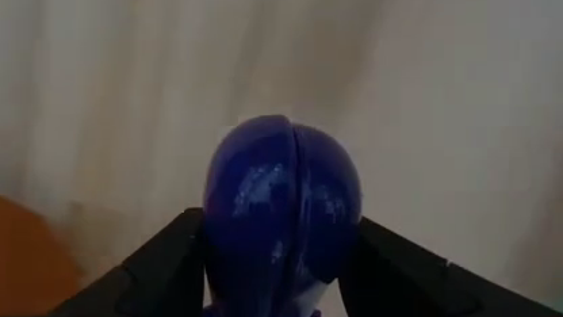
the spot at pixel (244, 312) vs the spot at pixel (554, 245) nearer: the spot at pixel (244, 312)
depth to the spot at pixel (159, 290): 65 millimeters
true distance the spot at pixel (244, 312) to the spot at pixel (340, 25): 139 millimeters
the spot at pixel (233, 229) distance to camera: 86 millimeters
the spot at pixel (470, 3) camera distance: 194 millimeters
the spot at pixel (455, 294) range from camera: 66 millimeters
